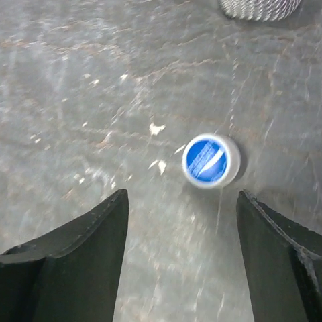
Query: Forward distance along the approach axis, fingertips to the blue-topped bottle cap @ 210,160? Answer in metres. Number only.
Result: 0.018
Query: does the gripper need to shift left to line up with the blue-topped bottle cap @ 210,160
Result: No.
